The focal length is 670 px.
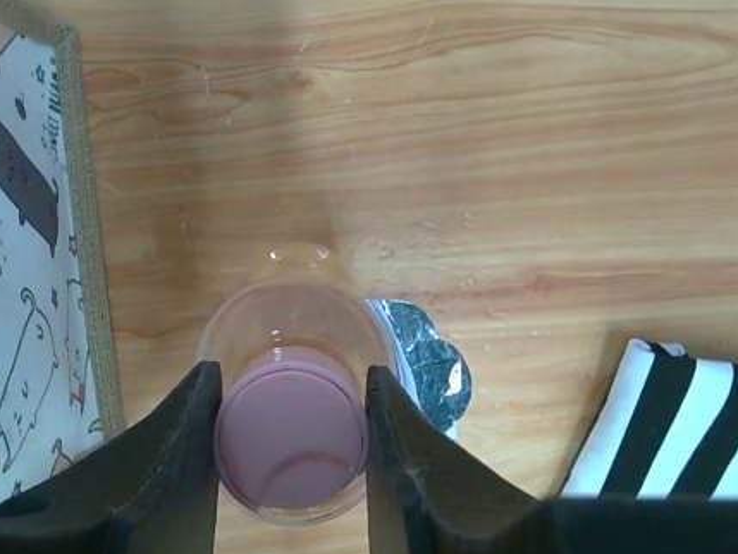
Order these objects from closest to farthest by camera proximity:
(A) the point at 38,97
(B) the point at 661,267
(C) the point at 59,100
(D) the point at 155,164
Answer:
(A) the point at 38,97, (C) the point at 59,100, (D) the point at 155,164, (B) the point at 661,267

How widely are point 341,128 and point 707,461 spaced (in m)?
0.247

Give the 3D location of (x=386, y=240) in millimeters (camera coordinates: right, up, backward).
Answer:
(8, 19, -344)

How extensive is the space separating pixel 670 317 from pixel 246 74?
251 millimetres

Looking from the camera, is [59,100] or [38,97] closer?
[38,97]

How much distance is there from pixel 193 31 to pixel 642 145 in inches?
9.11

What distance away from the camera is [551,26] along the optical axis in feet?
1.109

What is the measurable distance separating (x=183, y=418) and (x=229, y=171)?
0.793 ft

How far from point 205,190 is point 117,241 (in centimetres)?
5.2

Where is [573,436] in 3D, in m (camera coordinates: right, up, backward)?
(0.109, -0.086, -0.364)

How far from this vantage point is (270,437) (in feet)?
0.480

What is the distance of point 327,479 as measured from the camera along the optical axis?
144 mm

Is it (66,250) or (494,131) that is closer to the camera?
(66,250)

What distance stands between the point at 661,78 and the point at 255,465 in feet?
0.979

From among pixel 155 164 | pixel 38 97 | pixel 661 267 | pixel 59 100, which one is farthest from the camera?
pixel 661 267

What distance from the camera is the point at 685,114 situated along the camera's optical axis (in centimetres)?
34.8

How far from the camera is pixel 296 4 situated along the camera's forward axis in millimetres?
327

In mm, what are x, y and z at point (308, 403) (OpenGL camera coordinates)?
(-14, -28, -148)

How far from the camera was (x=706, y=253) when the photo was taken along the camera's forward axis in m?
0.357

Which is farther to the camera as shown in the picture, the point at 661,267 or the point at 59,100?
the point at 661,267

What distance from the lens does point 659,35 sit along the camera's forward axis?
1.125ft

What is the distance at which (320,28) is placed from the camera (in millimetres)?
329

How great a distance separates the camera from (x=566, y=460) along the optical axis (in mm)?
365
